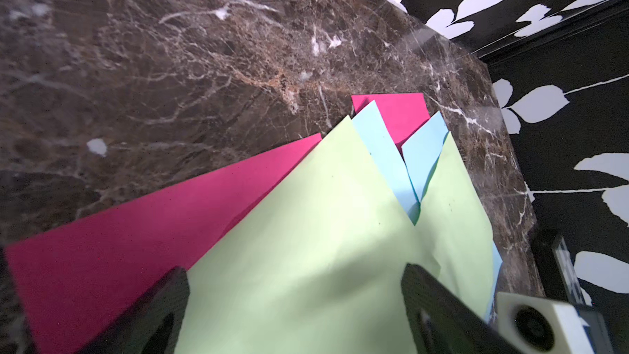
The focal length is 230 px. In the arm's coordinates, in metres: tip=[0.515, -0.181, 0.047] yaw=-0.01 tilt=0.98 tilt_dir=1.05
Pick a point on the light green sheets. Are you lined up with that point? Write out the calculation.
Light green sheets: at (307, 222)
Where the gripper would land if lowered straight down: (258, 267)
Gap right in the picture ≈ 0.032 m
Gap up in the picture ≈ 0.021 m
Picture right, in the arm's axes = (cos(yaw), sin(yaw)) = (cos(-0.01), sin(-0.01)) = (1.000, -0.010)
Picture up, in the arm's axes = (-sin(yaw), cos(yaw)) = (0.010, 1.000)
Move = gap right · picture right + gap up · picture up = 0.032 · (1.000, -0.010) + 0.021 · (0.010, 1.000) = (0.032, 0.021) m
Goal = tip + move = (0.515, -0.181) + (0.032, 0.021) = (0.547, -0.160) m
Distance to move = √(0.032² + 0.021²) = 0.038 m
Lined up (within 0.02 m)? 0.038 ≥ 0.02, so no
